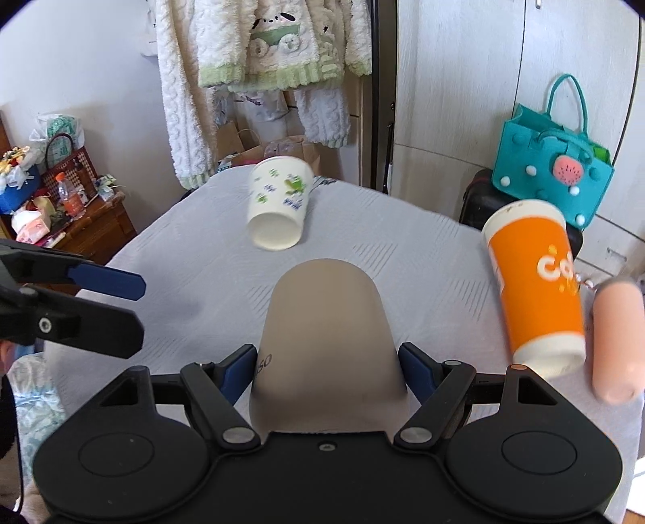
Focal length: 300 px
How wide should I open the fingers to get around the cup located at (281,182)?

Close to 5.4 cm.

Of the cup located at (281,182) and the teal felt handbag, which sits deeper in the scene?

The teal felt handbag.

